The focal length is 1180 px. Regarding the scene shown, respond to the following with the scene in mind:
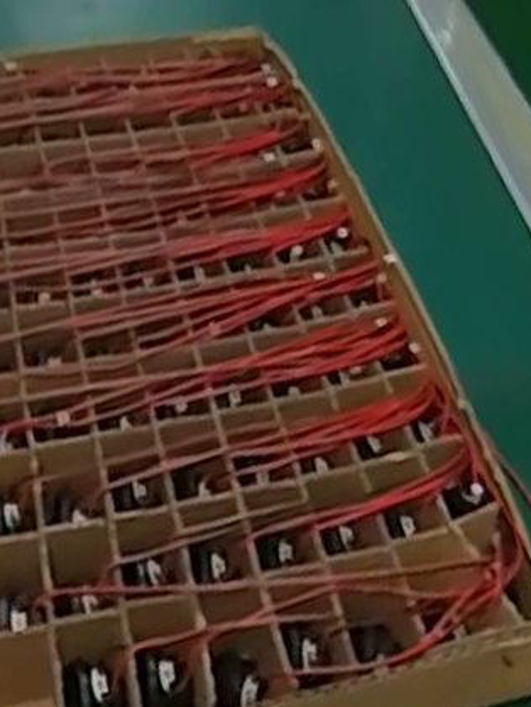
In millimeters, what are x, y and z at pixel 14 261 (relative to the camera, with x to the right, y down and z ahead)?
(-119, -44, 566)

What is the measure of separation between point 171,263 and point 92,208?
0.059 m

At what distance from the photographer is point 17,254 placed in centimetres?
57.0

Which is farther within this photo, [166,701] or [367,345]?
[367,345]

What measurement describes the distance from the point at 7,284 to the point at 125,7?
0.427 meters

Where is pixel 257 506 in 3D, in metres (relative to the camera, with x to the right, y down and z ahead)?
(-0.003, 0.058, 0.450)

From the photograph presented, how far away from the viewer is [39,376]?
50.3cm

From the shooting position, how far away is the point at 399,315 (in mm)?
535

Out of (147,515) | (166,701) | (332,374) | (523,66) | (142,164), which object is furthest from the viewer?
(523,66)

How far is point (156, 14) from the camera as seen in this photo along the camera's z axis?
0.925 meters

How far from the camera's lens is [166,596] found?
16.55 inches

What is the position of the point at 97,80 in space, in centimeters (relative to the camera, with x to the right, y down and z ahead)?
(-9.8, -15.9, 68.7)

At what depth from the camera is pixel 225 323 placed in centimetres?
52.9

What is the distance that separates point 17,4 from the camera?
88.8cm

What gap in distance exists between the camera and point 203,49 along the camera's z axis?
2.341ft

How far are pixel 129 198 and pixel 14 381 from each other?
0.137m

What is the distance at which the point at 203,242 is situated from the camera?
57.0cm

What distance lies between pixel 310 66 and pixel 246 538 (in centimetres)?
51.9

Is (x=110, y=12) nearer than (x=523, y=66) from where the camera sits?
Yes

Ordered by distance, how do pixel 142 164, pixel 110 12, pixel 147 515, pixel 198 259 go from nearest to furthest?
pixel 147 515
pixel 198 259
pixel 142 164
pixel 110 12

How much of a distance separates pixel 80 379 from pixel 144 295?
0.211 feet

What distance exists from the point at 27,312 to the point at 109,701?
0.193 meters

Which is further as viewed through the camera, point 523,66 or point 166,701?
point 523,66
